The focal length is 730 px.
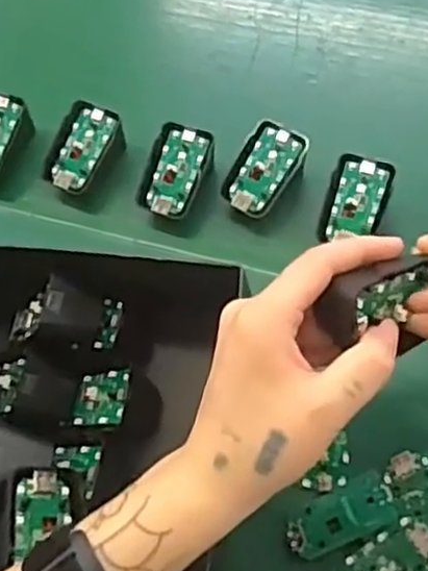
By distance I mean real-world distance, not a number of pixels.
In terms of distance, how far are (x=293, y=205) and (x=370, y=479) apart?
210 mm

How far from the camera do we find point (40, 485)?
0.41 metres

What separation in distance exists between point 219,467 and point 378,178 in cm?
25.6

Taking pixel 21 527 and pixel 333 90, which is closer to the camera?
pixel 21 527

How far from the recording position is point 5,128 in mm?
573

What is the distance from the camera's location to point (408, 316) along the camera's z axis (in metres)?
0.34

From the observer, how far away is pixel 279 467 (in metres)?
0.32

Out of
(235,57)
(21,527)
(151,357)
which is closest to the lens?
(21,527)

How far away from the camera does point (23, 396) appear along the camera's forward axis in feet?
1.46

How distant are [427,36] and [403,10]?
37 millimetres

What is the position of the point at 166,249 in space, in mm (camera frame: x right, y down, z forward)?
(-35, -27, 549)

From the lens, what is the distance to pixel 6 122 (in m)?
0.57

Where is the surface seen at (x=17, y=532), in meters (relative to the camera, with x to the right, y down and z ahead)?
(-0.098, 0.123, 0.393)

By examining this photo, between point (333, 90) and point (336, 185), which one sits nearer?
point (336, 185)

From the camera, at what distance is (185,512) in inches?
12.85

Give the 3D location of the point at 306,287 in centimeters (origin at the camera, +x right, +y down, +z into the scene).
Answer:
(4.2, 0.1, 33.2)

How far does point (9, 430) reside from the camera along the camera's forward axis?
0.43m

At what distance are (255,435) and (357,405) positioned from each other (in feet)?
0.15

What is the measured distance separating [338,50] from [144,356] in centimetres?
30.9

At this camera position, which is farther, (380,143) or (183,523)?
(380,143)

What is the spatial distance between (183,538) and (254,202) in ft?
0.84

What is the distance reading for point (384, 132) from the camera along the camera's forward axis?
21.99 inches

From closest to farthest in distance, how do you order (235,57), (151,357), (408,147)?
(151,357)
(408,147)
(235,57)
